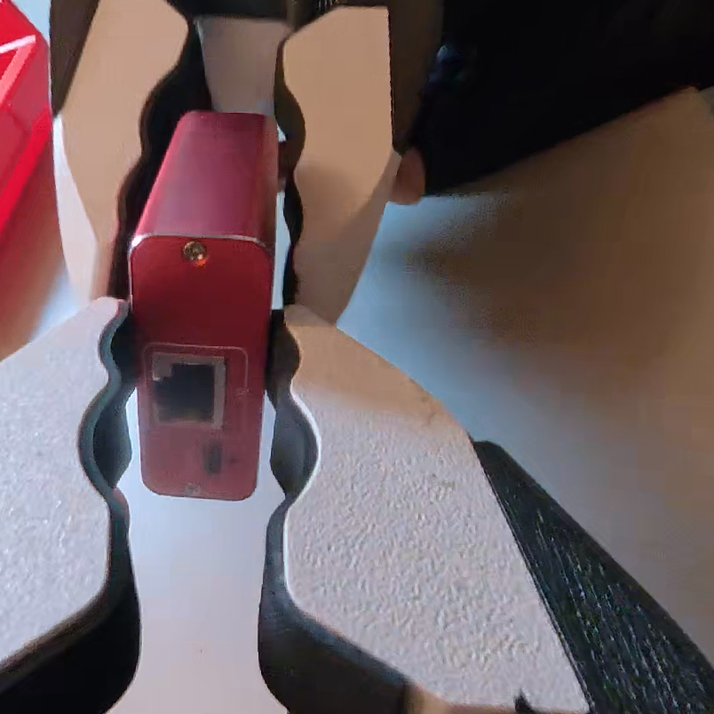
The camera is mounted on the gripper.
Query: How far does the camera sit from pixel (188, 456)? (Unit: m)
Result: 0.130 m
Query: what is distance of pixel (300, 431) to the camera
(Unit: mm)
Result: 98 mm
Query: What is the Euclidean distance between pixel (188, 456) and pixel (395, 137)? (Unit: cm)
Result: 9.3 cm
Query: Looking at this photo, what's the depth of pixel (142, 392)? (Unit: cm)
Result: 12.2 cm
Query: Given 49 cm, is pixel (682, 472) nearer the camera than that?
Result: Yes
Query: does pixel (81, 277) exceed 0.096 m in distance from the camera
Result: Yes
